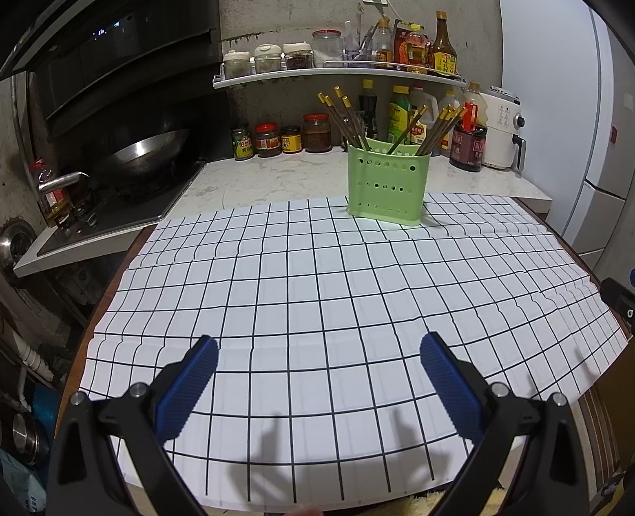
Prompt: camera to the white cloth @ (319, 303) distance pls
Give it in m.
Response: 0.305 metres

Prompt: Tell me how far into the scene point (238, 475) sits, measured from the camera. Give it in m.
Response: 0.151 metres

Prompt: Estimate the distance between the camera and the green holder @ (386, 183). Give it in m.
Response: 0.401 metres

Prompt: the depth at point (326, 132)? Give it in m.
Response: 0.759 metres

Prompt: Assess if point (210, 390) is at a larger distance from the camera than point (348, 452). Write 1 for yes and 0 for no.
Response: 1

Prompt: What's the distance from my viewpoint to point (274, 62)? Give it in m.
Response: 0.578 metres

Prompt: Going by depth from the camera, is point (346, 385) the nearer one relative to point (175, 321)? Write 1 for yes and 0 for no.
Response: 1

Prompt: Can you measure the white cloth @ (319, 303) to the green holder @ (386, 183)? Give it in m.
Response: 0.235 metres

